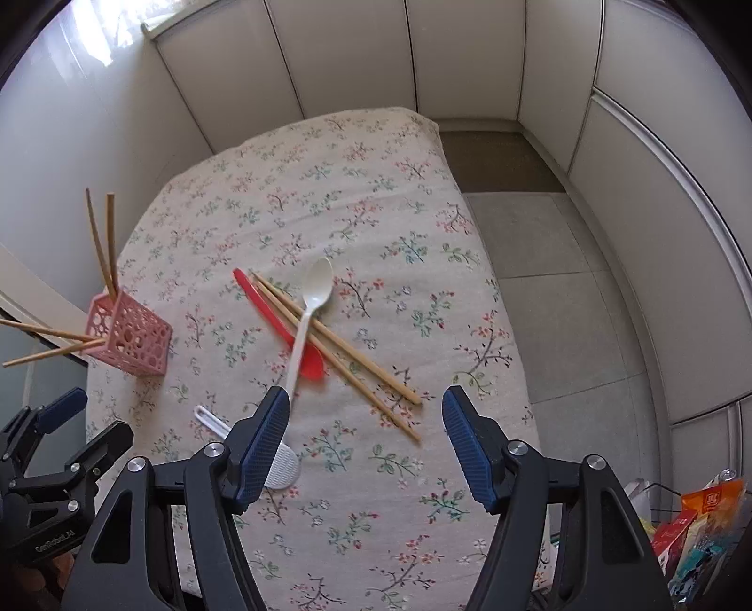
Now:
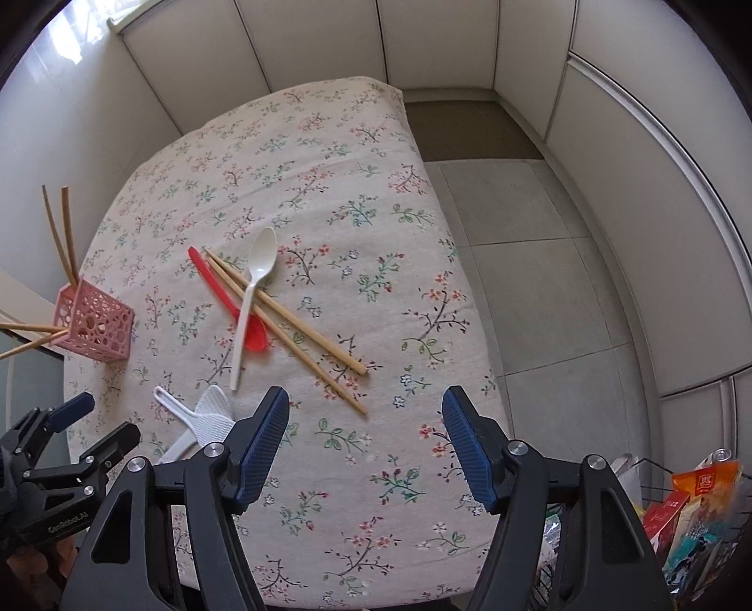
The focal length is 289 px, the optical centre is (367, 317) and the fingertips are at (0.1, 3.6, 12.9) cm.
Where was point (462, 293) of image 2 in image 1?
[506, 330]
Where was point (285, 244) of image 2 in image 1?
[338, 275]
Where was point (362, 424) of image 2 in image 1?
[415, 450]
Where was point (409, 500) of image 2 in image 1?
[454, 519]
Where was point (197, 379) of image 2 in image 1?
[245, 402]
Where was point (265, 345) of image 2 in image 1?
[321, 374]
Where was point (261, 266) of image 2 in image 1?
[315, 296]
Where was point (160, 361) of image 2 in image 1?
[202, 380]
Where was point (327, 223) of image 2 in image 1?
[380, 258]
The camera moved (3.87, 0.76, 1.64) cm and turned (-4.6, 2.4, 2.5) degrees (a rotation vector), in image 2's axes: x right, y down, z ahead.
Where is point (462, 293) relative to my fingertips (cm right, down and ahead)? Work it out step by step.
Match in image 1: (506, 330)
Lens distortion: too large to triangulate
Depth by eye: about 24.4 cm
Right of the camera: about 8.4 cm
Down from the camera: about -2.2 cm
Offset = (right, down, depth) - fingertips = (8.4, -2.2, 24.4) - (0.1, 3.6, 12.9) = (8.3, -5.8, 11.5) cm
Would the fingertips close on that exact spot? no
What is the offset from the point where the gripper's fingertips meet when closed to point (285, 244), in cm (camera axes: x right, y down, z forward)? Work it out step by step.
Match in image 1: (338, 275)
Lens distortion: too large to triangulate
Depth by eye: about 28.2 cm
Right of the camera: about -8.5 cm
Down from the camera: about -7.5 cm
Offset = (right, down, depth) - fingertips = (-8.5, -7.5, 28.2) - (0.1, 3.6, 12.9) = (-8.6, -11.1, 15.3) cm
Would the fingertips close on that exact spot? no
